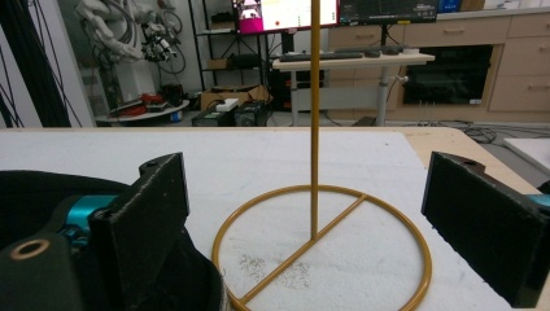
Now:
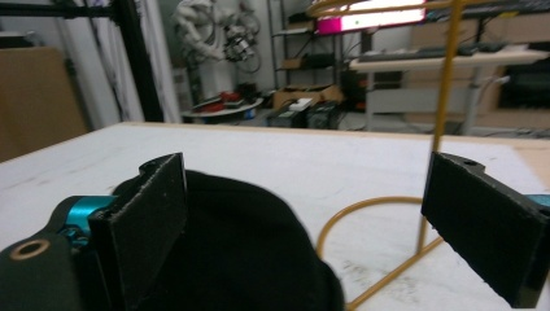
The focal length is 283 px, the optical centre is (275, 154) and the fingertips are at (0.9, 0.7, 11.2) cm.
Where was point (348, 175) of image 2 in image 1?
[256, 169]
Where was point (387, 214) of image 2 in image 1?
[289, 203]
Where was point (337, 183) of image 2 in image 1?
[244, 177]
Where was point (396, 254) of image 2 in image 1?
[292, 242]
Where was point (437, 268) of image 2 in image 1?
[329, 250]
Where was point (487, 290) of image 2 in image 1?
[370, 264]
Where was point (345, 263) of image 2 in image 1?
[242, 258]
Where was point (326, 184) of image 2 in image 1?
[232, 180]
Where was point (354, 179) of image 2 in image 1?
[262, 172]
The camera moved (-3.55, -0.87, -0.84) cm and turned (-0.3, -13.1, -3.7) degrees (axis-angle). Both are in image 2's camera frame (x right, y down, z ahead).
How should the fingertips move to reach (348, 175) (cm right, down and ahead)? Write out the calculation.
Same point in image 1: (256, 169)
Lens distortion: small
Corrected for the turn = (256, 169) rotated by (0.3, 13.1, 3.7) degrees = (320, 169)
Parallax in x = 320 - 348 = -28 px
Pixels from centre = 320 - 275 = 45 px
Depth = (focal length * move right - pixels from centre * move ahead) / parallax = (283 * (-3.55) - 45 * (-0.84)) / (-28) = (-1004.65 - (-37.8)) / (-28) = -966.85 / (-28) = 34.5 cm
Right of the camera = (x - centre x) * depth / focal length = (348 - 275) * 34.5 / 283 = 8.9 cm
Down from the camera = (y - centre y) * depth / focal length = (175 - 154) * 34.5 / 283 = 2.6 cm
Offset = (right, down, depth) - fingertips = (8.9, 2.6, 34.5) - (0.9, 0.7, 11.2) = (8.0, 1.9, 23.3) cm
Between the fingers? no
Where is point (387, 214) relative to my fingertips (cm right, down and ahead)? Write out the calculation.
Same point in image 1: (289, 203)
Lens distortion: small
Corrected for the turn = (289, 203) rotated by (0.3, 13.1, 3.7) degrees = (352, 206)
Parallax in x = 352 - 387 = -35 px
Pixels from centre = 352 - 275 = 77 px
Depth = (focal length * move right - pixels from centre * move ahead) / parallax = (283 * (-3.55) - 77 * (-0.84)) / (-35) = (-1004.65 - (-64.68)) / (-35) = -939.97 / (-35) = 26.9 cm
Right of the camera = (x - centre x) * depth / focal length = (387 - 275) * 26.9 / 283 = 10.6 cm
Down from the camera = (y - centre y) * depth / focal length = (214 - 154) * 26.9 / 283 = 5.7 cm
Offset = (right, down, depth) - fingertips = (10.6, 5.7, 26.9) - (0.9, 0.7, 11.2) = (9.7, 5.0, 15.7) cm
Between the fingers? no
